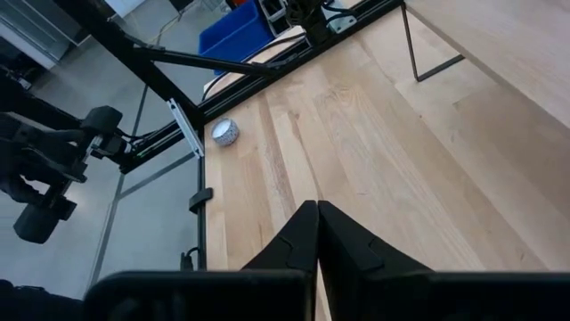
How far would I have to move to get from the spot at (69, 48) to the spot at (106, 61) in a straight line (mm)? About 1122 mm.
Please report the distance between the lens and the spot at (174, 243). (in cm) About 181.8 cm.
